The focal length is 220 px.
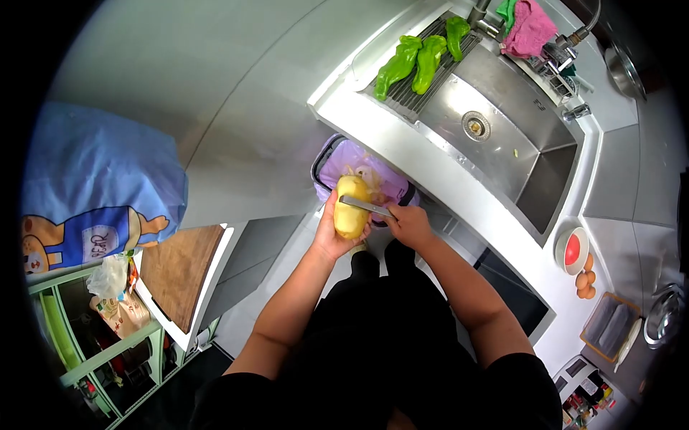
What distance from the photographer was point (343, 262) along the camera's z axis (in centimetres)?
124.6

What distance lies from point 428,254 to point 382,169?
287 millimetres

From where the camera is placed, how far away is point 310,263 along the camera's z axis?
0.365 metres

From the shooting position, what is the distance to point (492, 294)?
30.1 centimetres

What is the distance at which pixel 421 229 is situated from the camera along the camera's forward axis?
1.278 feet

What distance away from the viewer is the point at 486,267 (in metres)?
1.064

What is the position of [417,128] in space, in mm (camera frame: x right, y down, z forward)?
(124, -200, 427)

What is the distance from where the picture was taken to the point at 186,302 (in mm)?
482

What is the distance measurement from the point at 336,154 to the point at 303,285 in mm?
386

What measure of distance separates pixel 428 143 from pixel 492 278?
0.957 metres

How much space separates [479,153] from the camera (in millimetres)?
627

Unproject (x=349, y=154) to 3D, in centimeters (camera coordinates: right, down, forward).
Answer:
(-2.5, -19.6, 61.1)

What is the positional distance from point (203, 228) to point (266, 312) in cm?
28.7

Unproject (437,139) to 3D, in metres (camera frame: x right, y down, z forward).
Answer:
(0.170, -0.180, 0.430)

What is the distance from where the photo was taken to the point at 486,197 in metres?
0.419

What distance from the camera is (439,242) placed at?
1.259ft

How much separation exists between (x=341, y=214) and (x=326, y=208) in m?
0.029

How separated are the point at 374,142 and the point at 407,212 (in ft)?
0.531

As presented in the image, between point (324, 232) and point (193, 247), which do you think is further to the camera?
point (193, 247)
